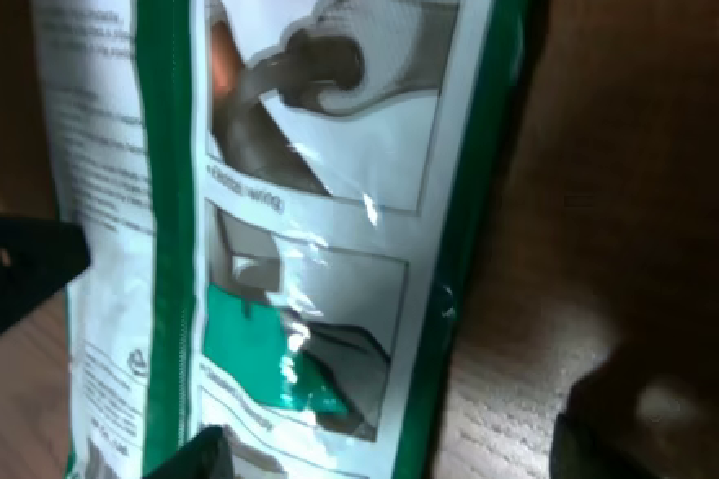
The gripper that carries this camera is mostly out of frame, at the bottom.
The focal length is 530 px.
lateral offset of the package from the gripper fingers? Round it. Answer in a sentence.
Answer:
In the left-right direction, the package is displaced from the claw by 2 centimeters left.
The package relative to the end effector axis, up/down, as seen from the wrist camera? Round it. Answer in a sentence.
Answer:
Looking through the wrist camera, the vertical separation between the gripper's forward line and the package is 6 centimeters up.
